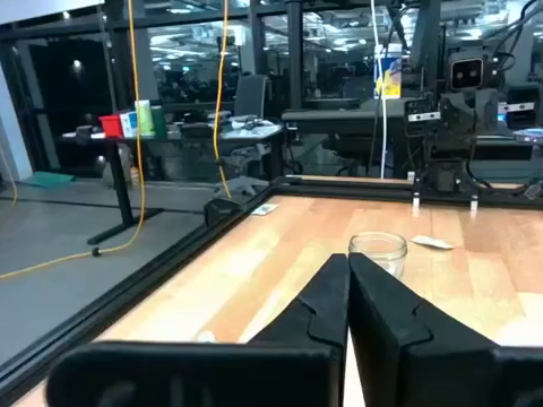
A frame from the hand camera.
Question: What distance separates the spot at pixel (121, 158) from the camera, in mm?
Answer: 3365 mm

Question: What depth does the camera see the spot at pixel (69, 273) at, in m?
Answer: 2.485 m

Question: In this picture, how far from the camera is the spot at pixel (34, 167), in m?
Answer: 4.804 m

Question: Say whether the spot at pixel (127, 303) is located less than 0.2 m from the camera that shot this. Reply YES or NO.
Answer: NO

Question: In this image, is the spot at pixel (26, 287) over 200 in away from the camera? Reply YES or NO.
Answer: NO

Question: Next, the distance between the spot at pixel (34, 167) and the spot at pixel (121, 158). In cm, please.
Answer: 215.9 cm

